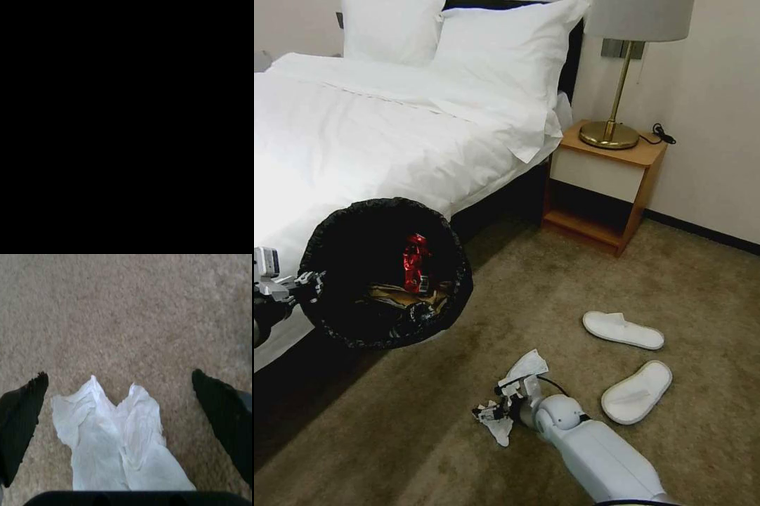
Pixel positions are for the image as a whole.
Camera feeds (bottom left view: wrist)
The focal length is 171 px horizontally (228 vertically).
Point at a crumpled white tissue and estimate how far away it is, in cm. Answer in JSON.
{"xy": [117, 440], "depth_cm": 11.8}
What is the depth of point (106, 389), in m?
0.139
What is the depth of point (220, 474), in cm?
10.5
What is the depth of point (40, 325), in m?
0.174
